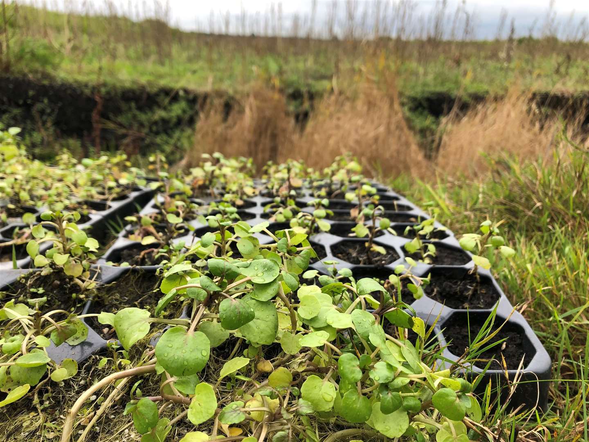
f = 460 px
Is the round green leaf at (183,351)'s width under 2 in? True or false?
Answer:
True
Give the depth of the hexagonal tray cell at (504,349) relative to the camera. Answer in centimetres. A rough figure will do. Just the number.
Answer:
22
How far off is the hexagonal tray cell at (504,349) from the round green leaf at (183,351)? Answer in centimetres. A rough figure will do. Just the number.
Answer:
16
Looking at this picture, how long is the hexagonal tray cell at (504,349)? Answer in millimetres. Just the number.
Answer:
48
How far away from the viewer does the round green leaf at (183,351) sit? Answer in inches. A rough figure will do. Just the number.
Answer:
6
